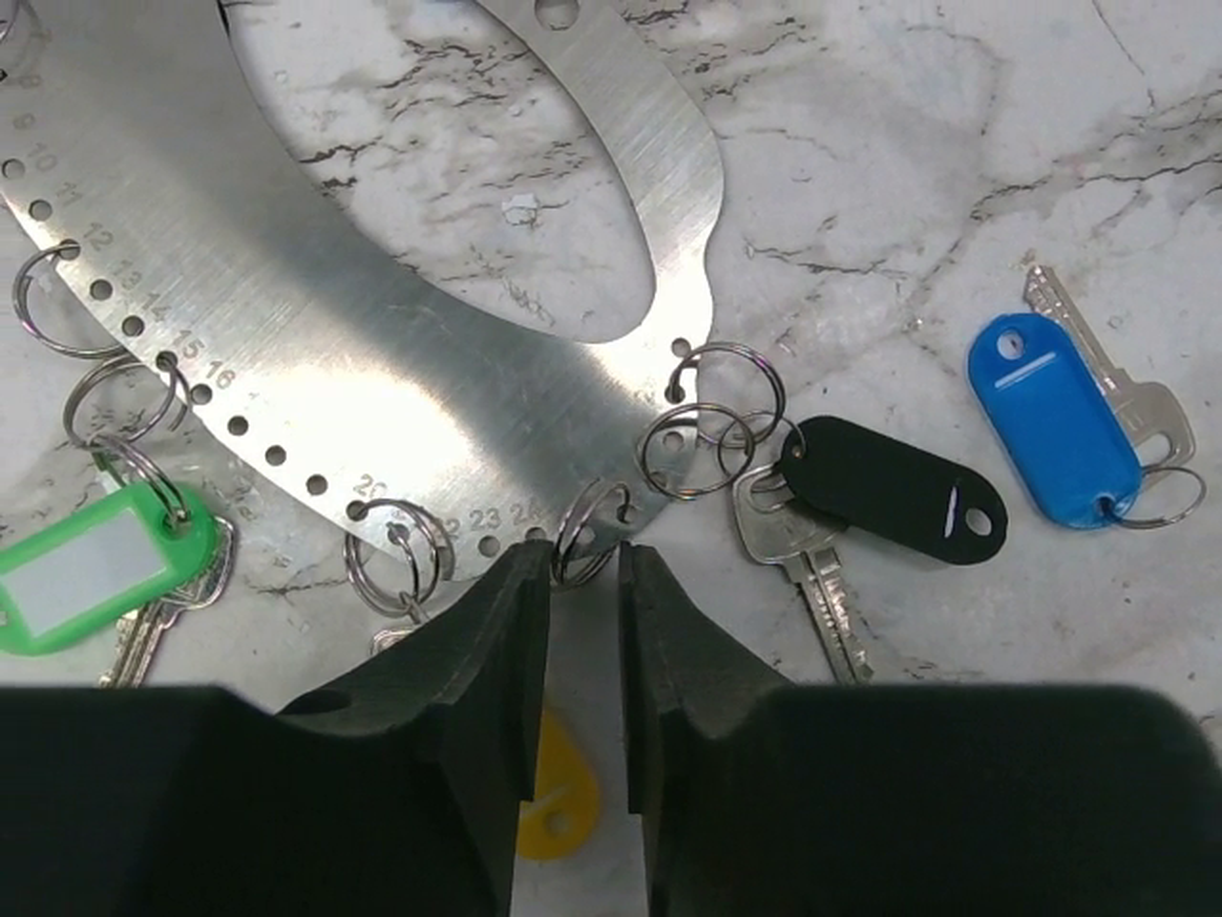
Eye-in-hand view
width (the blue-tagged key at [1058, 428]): 22 mm
